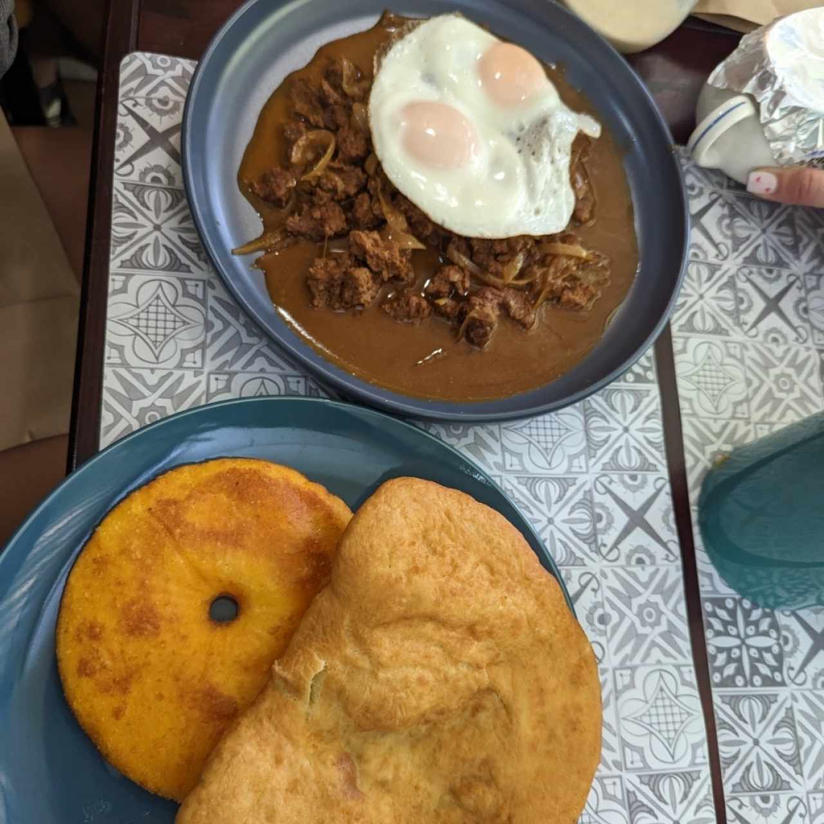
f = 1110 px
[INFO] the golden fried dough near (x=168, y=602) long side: 5.6 inches
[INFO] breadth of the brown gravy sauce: 7.7 inches
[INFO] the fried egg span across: 3.8 inches
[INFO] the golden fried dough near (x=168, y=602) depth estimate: 18.2 inches
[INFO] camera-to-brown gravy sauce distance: 21.6 inches
